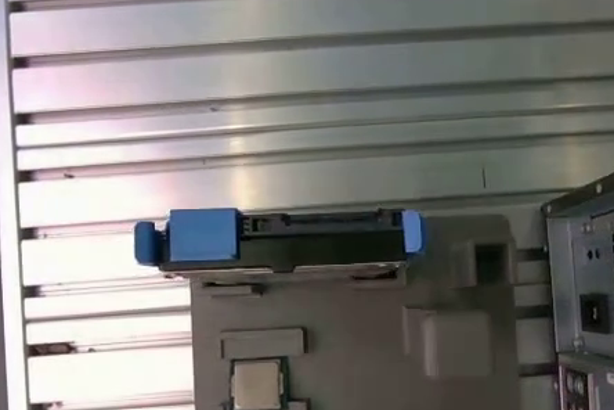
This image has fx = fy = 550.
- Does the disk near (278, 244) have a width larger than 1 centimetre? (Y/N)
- Y
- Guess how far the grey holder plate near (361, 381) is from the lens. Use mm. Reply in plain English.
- Relative to the camera, the grey holder plate near (361, 381) sits at a depth of 365 millimetres.
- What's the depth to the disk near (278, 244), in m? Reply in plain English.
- The camera is separated from the disk near (278, 244) by 0.222 metres.
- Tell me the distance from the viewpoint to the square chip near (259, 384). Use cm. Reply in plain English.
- The square chip near (259, 384) sits 35.5 centimetres from the camera.
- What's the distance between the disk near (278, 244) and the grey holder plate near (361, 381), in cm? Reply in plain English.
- A string stretched from the disk near (278, 244) to the grey holder plate near (361, 381) would measure 17.0 centimetres.
